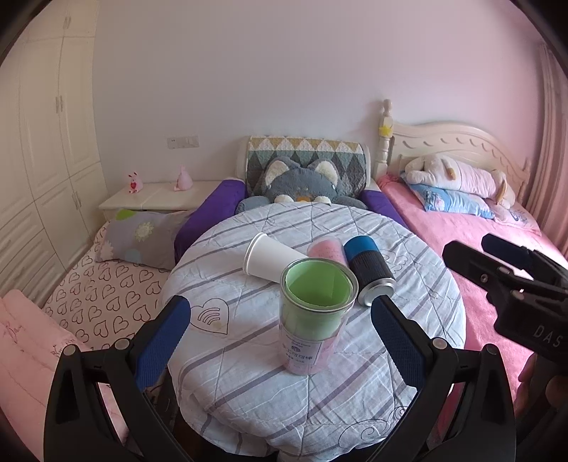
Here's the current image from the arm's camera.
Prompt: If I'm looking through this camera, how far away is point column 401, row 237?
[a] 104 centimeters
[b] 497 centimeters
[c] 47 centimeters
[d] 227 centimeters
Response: [c] 47 centimeters

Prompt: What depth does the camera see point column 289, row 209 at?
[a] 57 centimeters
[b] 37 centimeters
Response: [a] 57 centimeters

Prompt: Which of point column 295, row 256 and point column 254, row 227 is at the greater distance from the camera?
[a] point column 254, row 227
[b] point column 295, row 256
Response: [a] point column 254, row 227

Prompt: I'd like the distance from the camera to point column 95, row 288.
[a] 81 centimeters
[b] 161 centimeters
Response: [a] 81 centimeters

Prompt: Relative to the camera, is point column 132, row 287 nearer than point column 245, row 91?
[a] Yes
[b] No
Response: [a] Yes

